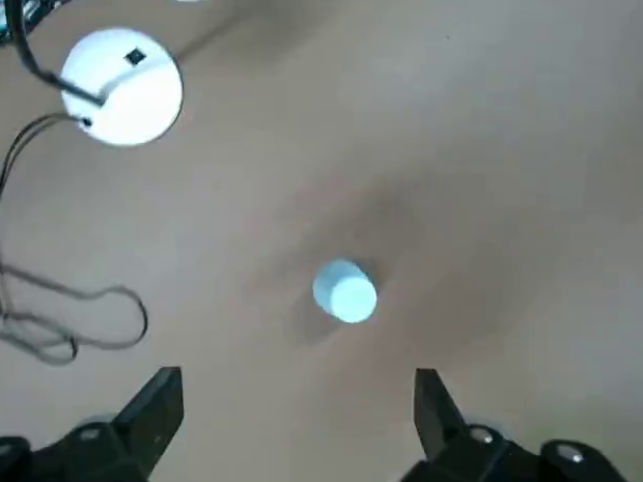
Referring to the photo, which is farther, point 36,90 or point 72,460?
point 36,90

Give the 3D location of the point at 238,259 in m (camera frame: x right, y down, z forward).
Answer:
(-0.110, 0.025, 0.532)

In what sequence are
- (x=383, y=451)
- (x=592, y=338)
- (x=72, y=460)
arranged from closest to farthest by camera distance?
1. (x=72, y=460)
2. (x=383, y=451)
3. (x=592, y=338)

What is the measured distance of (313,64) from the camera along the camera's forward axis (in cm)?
53.4

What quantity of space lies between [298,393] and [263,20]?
1.642ft

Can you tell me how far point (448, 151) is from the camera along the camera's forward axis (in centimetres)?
57.0

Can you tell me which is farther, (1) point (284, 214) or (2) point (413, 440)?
(2) point (413, 440)

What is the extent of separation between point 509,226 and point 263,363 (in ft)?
1.329

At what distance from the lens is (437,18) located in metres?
0.557

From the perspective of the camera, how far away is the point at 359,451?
573 mm

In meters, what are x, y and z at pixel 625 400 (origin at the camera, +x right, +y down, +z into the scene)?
(0.490, 0.258, 0.639)

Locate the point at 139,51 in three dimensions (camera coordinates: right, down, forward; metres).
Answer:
(-0.215, -0.225, 0.475)

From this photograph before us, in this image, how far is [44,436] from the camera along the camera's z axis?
504mm

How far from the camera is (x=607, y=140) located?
0.609 metres

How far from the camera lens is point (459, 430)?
101 mm

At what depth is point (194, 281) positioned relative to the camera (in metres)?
0.524

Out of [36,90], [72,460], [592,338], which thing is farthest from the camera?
[592,338]

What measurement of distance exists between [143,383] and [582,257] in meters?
0.660

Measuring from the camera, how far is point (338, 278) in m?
0.487

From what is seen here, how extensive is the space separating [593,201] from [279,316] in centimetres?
50.6

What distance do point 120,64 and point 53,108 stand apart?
0.101m

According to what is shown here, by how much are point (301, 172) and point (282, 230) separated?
0.267 feet

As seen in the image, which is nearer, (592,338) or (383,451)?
(383,451)
